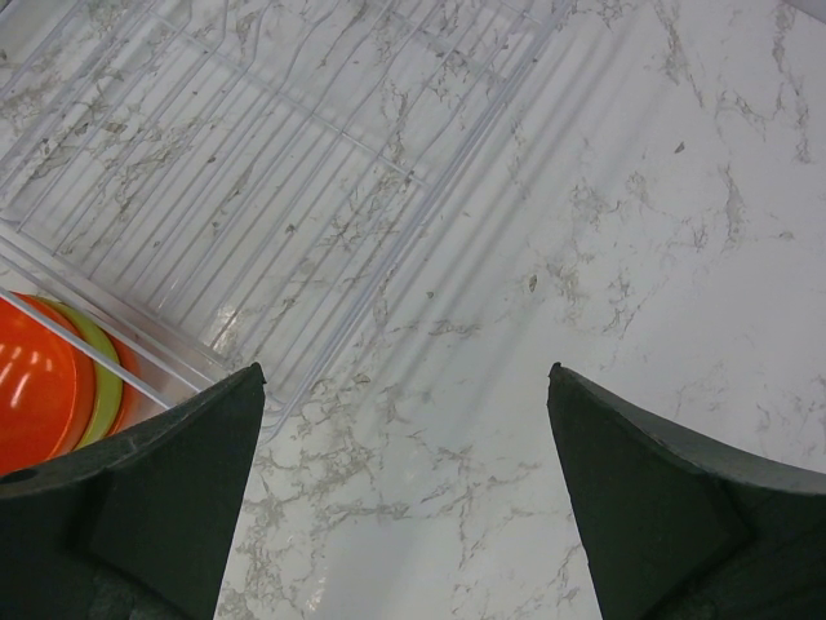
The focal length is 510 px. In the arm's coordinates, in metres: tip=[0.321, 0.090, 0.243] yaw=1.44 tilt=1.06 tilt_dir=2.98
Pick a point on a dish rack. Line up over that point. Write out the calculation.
Dish rack: pixel (222, 167)
Where the gripper would land: (390, 400)
Gap right in the picture ~ -0.132 m
Gap up in the picture ~ 0.181 m
Picture right, in the arm's axes = (cos(yaw), sin(yaw)) = (cos(1.44), sin(1.44)) = (0.130, 0.991)
Picture up, in the arm's axes = (-sin(yaw), cos(yaw)) = (-0.991, 0.130)
Move = gap right * picture right + gap up * picture up = -0.132 * (0.130, 0.991) + 0.181 * (-0.991, 0.130) = (-0.197, -0.107) m
Target = tip + move = (0.321, 0.090) + (-0.197, -0.107) = (0.124, -0.017) m
Length of the move = sqrt((-0.197)**2 + (-0.107)**2) = 0.224 m
Lined up already (within 0.02 m)? 0.224 >= 0.02, so no
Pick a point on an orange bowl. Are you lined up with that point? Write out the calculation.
Orange bowl: pixel (47, 377)
Where the gripper would land: (390, 400)
Gap right in the picture ~ -0.200 m
Gap up in the picture ~ 0.012 m
Picture right, in the arm's axes = (cos(yaw), sin(yaw)) = (cos(1.44), sin(1.44)) = (0.130, 0.991)
Picture up, in the arm's axes = (-sin(yaw), cos(yaw)) = (-0.991, 0.130)
Move = gap right * picture right + gap up * picture up = -0.200 * (0.130, 0.991) + 0.012 * (-0.991, 0.130) = (-0.038, -0.197) m
Target = tip + move = (0.321, 0.090) + (-0.038, -0.197) = (0.283, -0.107) m
Length of the move = sqrt((-0.038)**2 + (-0.197)**2) = 0.201 m
Lined up (within 0.02 m)? 0.201 >= 0.02, so no
